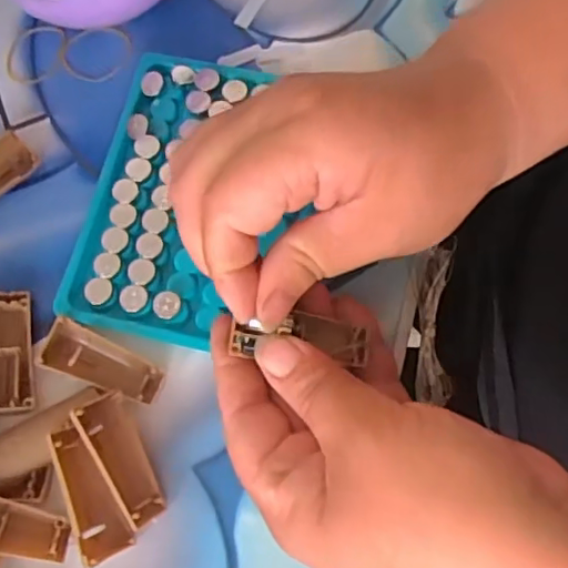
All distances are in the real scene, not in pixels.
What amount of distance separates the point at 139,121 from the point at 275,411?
0.147 metres

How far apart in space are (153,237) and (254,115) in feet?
0.272

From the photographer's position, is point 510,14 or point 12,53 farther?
point 12,53

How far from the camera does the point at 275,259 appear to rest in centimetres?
21.8

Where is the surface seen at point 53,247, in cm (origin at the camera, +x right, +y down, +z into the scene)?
(-10.0, -1.6, 28.1)

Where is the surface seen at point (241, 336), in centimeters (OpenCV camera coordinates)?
(-1.5, 1.9, 22.9)

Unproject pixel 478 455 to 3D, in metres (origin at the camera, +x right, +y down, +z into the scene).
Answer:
(0.053, 0.047, 0.177)

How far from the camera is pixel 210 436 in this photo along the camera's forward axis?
25.2 centimetres

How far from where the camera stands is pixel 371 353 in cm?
24.1

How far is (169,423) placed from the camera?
251 mm

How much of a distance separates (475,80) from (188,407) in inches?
6.18

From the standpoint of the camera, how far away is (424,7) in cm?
32.4

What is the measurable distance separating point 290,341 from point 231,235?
0.043 metres

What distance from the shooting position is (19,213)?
28.4 cm

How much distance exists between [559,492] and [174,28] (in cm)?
25.8

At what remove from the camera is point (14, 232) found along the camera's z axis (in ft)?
0.925

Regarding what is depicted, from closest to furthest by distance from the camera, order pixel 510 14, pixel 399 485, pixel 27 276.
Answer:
pixel 399 485, pixel 510 14, pixel 27 276

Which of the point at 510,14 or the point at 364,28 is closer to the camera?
the point at 510,14

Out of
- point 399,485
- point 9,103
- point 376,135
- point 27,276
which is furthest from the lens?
point 9,103

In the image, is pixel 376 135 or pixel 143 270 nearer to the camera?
pixel 376 135

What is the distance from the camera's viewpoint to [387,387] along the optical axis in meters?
0.241

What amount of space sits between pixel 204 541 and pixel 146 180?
151mm

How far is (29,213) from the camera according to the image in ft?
0.934
